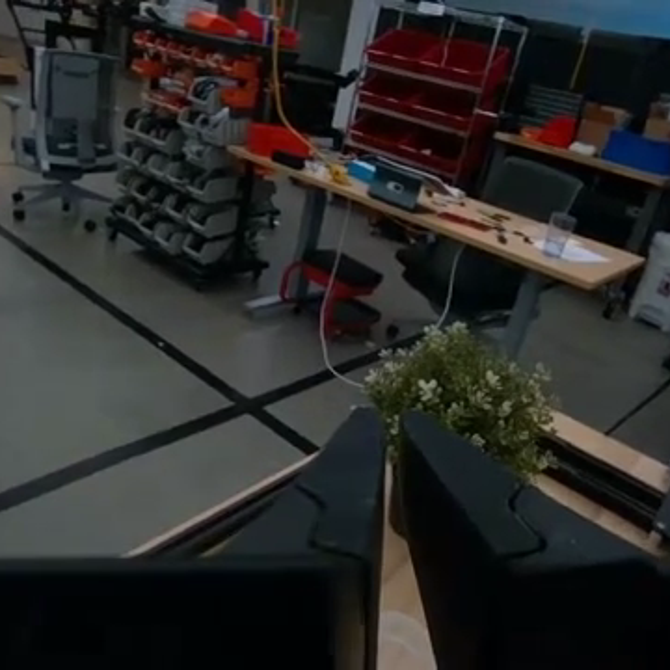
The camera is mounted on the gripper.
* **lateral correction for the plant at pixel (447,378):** right
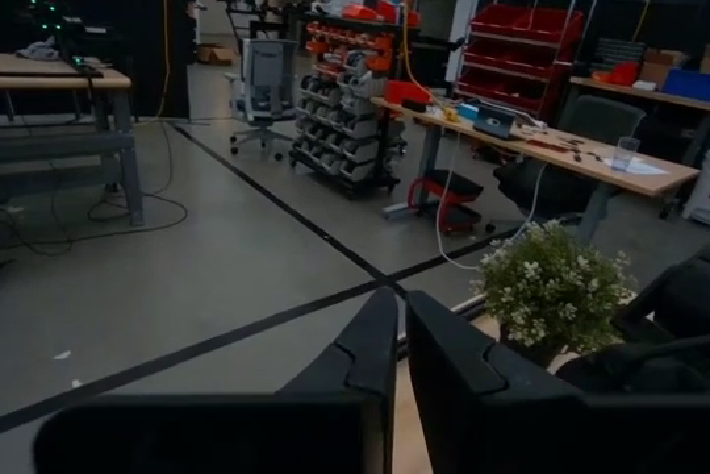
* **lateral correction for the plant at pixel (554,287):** right
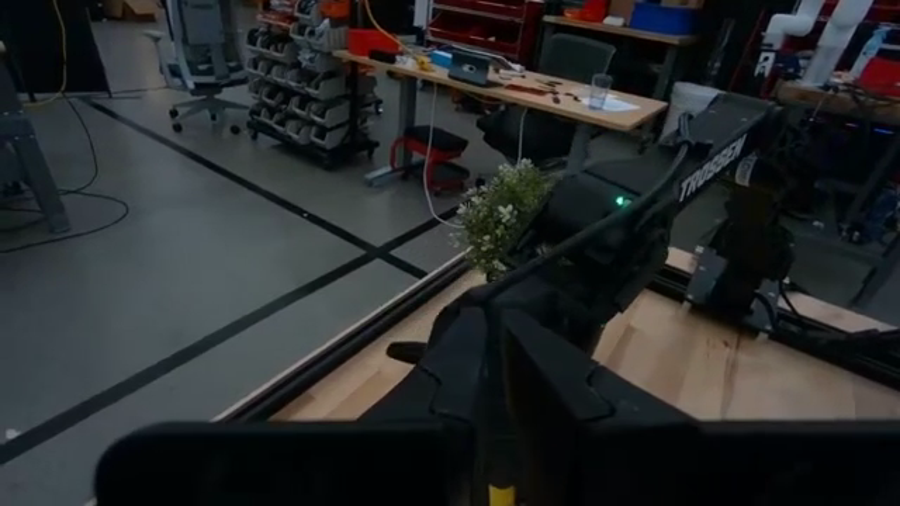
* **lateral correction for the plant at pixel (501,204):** right
